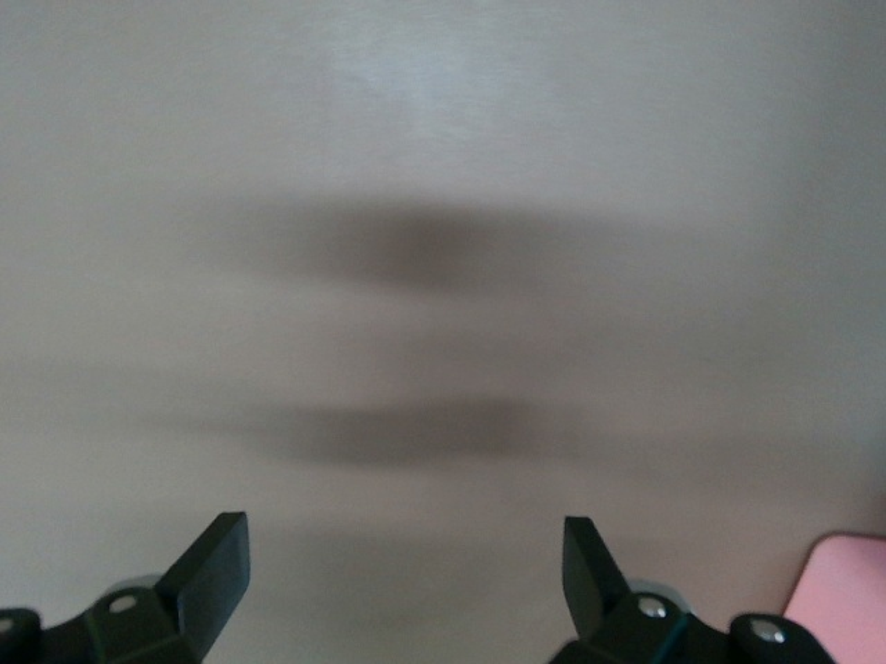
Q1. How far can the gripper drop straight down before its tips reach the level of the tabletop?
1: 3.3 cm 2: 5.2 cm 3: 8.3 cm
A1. 3

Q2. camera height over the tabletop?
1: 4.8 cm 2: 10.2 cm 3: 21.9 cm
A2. 3

